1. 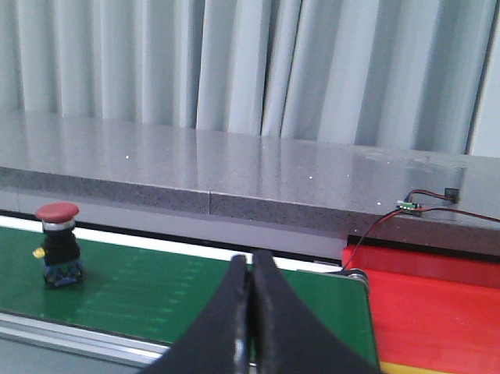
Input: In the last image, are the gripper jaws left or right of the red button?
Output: right
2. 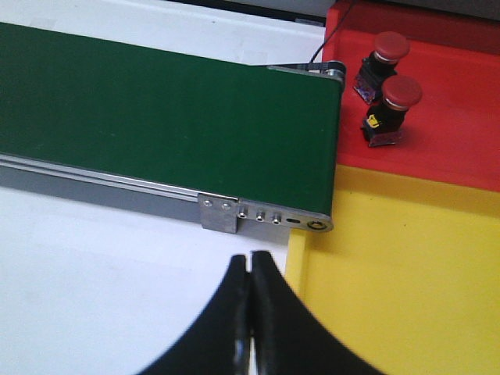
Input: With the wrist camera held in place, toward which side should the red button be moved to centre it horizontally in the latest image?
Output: left
